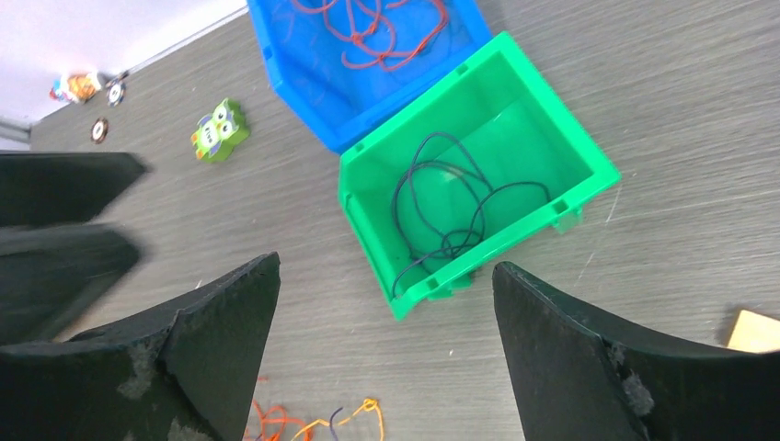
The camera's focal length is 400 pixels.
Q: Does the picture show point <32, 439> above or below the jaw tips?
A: Below
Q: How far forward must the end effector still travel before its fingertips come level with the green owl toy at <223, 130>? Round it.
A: About 11 in
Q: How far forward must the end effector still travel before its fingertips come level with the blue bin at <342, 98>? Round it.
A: About 10 in
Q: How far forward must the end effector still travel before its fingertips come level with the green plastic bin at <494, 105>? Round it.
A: About 7 in
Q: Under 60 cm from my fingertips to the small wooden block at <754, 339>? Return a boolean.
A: True
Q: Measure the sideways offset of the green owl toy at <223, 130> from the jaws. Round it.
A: 7 in to the left
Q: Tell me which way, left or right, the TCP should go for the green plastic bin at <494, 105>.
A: Right
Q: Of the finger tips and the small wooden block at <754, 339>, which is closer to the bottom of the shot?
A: The small wooden block at <754, 339>
